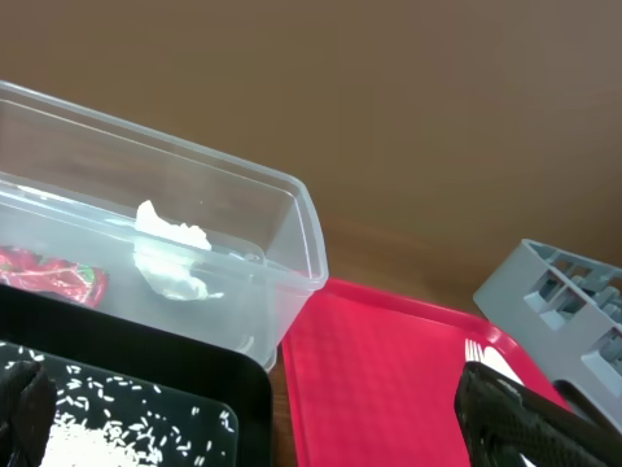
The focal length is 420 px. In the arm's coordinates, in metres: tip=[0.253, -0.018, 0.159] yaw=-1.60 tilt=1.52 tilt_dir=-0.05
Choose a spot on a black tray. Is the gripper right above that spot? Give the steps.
Black tray: at (170, 363)
Spot straight below the gripper: below the image
Error right in the image ≈ -0.008 m
Error up in the image ≈ 0.138 m
Image right, in the arm's axes = (cos(yaw), sin(yaw)) = (cos(-1.60), sin(-1.60)) = (-0.029, -1.000)
Image up, in the arm's axes = (-sin(yaw), cos(yaw)) = (1.000, -0.029)
Move = error right * image right + error up * image up = -0.008 * (-0.029, -1.000) + 0.138 * (1.000, -0.029) = (0.138, 0.004) m
Goal = tip + move = (0.253, -0.018) + (0.138, 0.004) = (0.391, -0.014) m
Distance to move = sqrt(0.138^2 + 0.004^2) = 0.138 m
Lined up (within 0.02 m)? 0.138 >= 0.02, so no
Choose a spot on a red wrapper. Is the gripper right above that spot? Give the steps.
Red wrapper: at (9, 265)
Spot straight below the gripper: below the image
Error right in the image ≈ -0.143 m
Error up in the image ≈ 0.197 m
Image right, in the arm's axes = (cos(yaw), sin(yaw)) = (cos(-1.60), sin(-1.60)) = (-0.029, -1.000)
Image up, in the arm's axes = (-sin(yaw), cos(yaw)) = (1.000, -0.029)
Move = error right * image right + error up * image up = -0.143 * (-0.029, -1.000) + 0.197 * (1.000, -0.029) = (0.201, 0.137) m
Goal = tip + move = (0.253, -0.018) + (0.201, 0.137) = (0.454, 0.119) m
Distance to move = sqrt(0.201^2 + 0.137^2) = 0.243 m
Lined up (within 0.02 m)? 0.243 >= 0.02, so no
